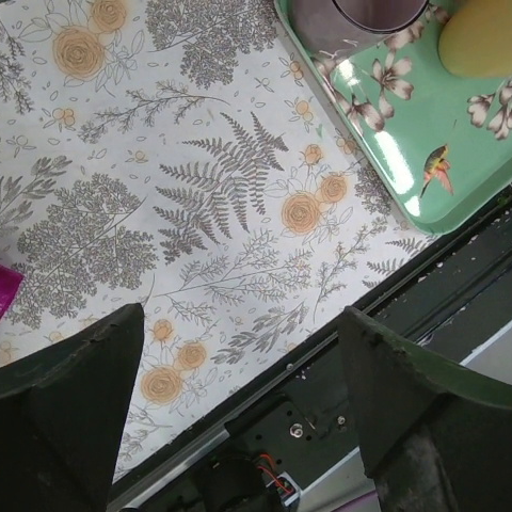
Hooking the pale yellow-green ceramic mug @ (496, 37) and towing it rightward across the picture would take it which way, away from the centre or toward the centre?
away from the centre
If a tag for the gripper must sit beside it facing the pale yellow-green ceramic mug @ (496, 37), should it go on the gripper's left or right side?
right
